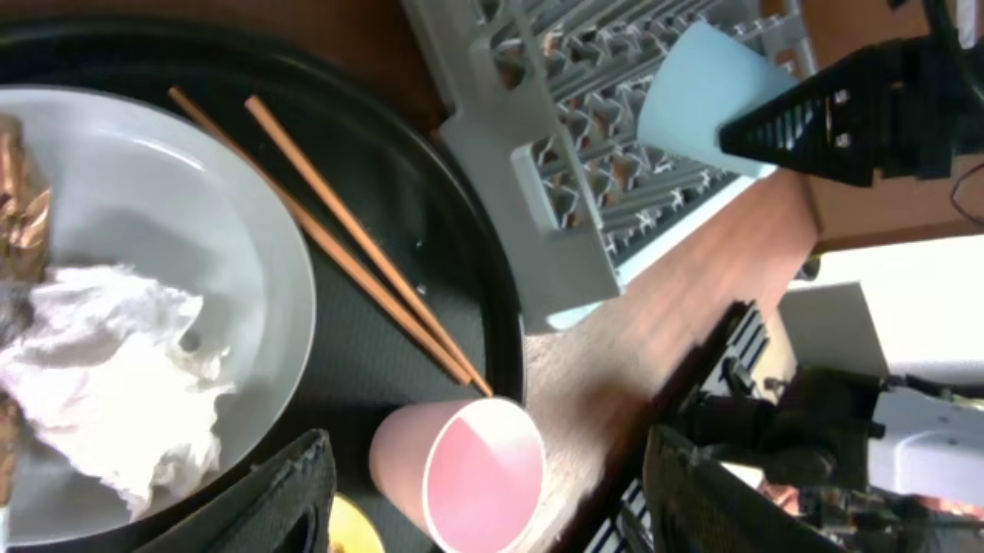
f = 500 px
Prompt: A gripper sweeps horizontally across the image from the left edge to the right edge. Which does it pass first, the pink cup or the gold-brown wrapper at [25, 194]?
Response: the gold-brown wrapper

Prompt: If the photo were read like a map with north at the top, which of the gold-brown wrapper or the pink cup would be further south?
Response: the pink cup

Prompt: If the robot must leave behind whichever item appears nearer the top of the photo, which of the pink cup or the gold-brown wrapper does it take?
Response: the pink cup

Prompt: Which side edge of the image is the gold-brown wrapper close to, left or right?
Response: left

